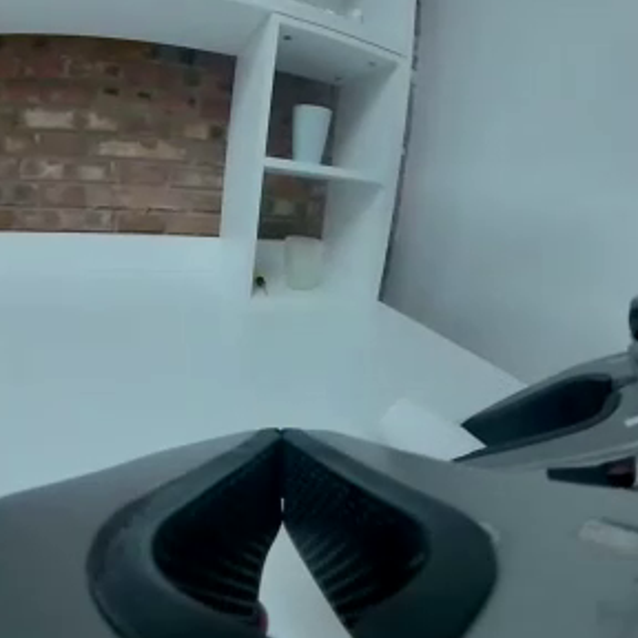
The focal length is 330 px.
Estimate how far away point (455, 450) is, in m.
0.15
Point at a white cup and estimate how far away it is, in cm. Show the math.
Pixel: (309, 120)
Edge pixels: (312, 105), (312, 162)
Size in pixels = 162 - 105 = 57 px
Real size ≈ 11.6 cm
Distance from the camera = focal length · real size / size in pixels = 330 · 11.6 / 57 = 67.2 cm
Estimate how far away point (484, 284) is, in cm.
83.4
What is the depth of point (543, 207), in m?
0.68
